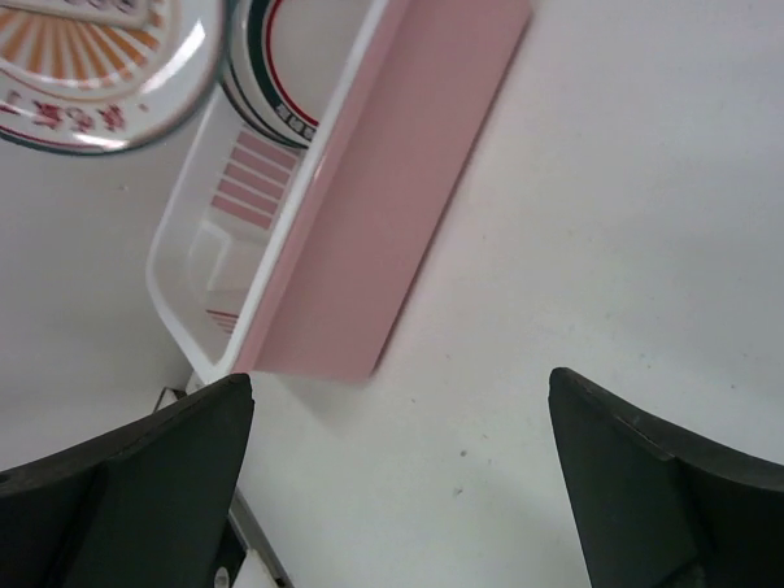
The Euclidean distance from the gripper fingertips to the pink dish rack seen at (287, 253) is 9.0 in.
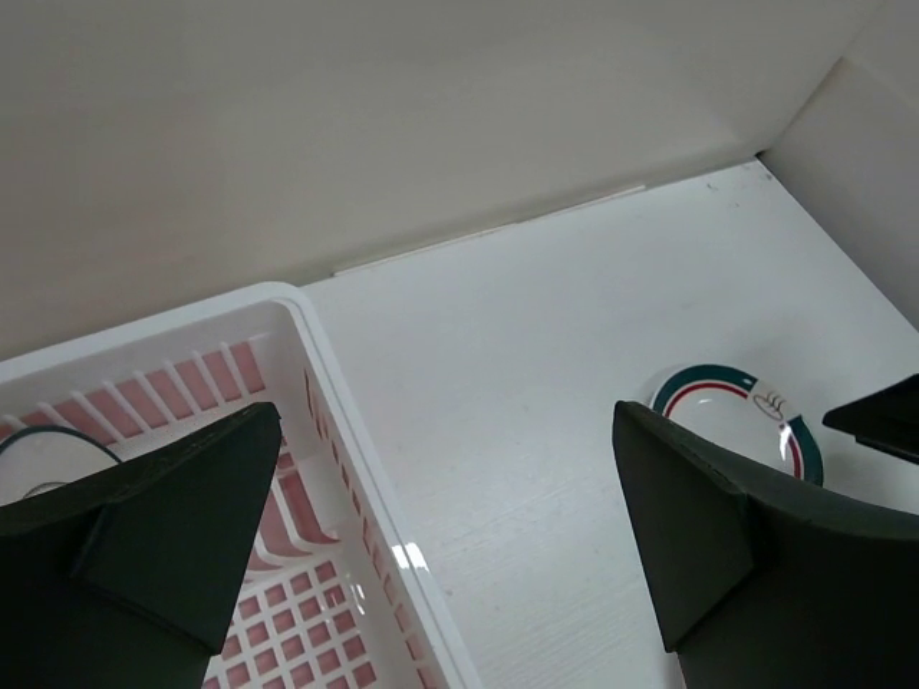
The Euclidean distance from the gripper fingertips to the pink dish rack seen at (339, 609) is 13.4 in.
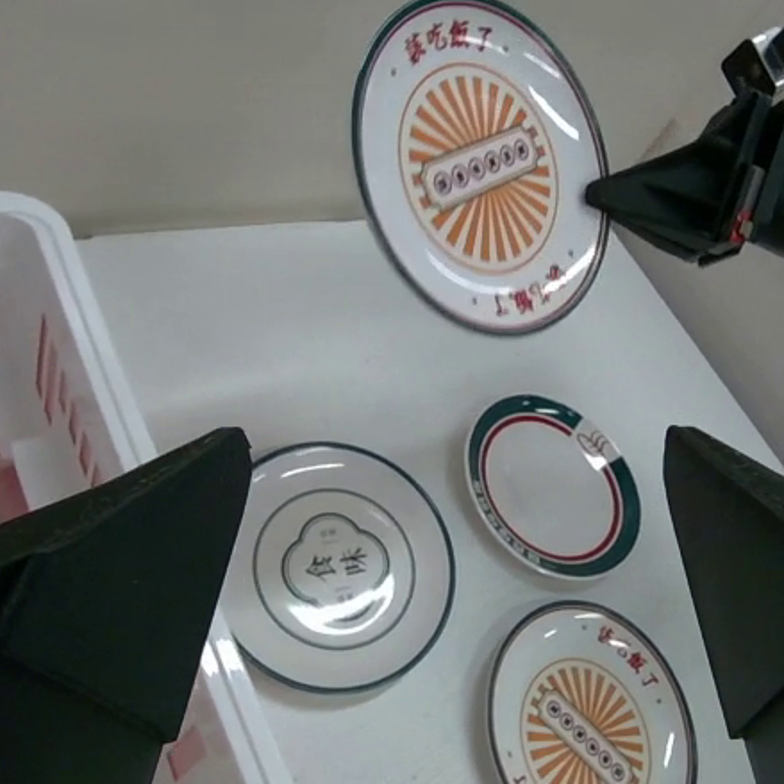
The Euclidean distance from the gripper fingertips to the pink dish rack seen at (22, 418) is 16.2 in.
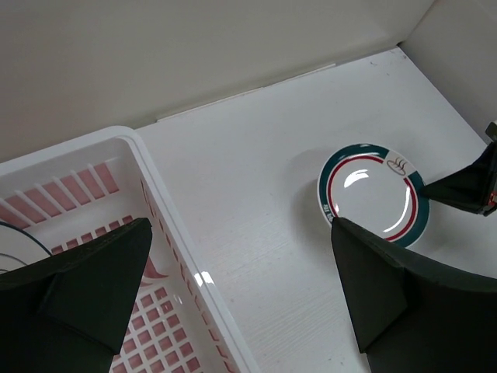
The Euclidean distance from the gripper fingertips to the pink dish rack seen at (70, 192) is 13.0 in.
